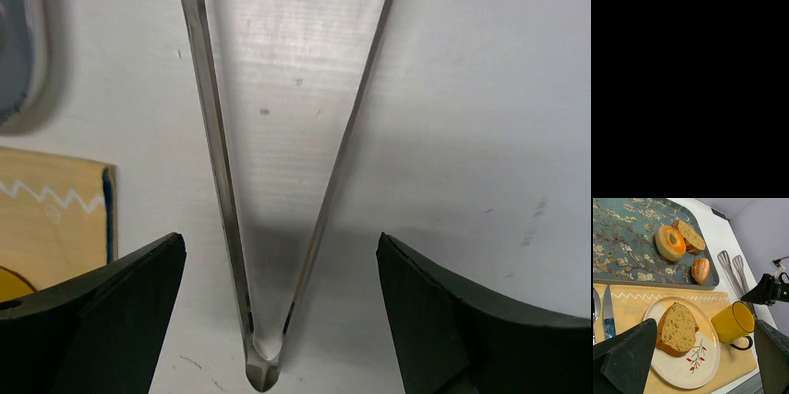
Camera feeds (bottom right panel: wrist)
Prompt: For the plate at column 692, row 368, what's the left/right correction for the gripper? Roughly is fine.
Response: Probably 4 centimeters to the left.

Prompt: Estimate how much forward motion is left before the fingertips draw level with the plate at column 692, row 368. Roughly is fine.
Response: Roughly 8 centimeters.

